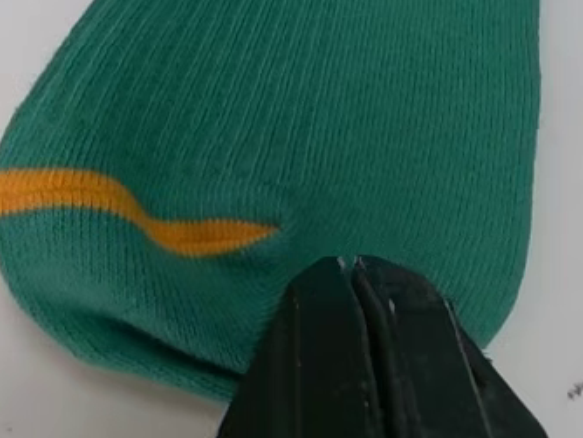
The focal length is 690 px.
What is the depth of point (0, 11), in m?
0.121
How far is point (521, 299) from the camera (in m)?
0.106
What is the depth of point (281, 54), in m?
0.114
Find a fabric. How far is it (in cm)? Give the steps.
Position in the image: (297, 82)
Opposite edges: (65, 41), (537, 116)
Size in the image = √((537 - 65)² + (116 - 41)²) = 478 px
Physical size ≈ 8.3 cm
Distance from the camera = focal length · physical size / size in the image = 690 · 8.3 / 478 = 12.0 cm
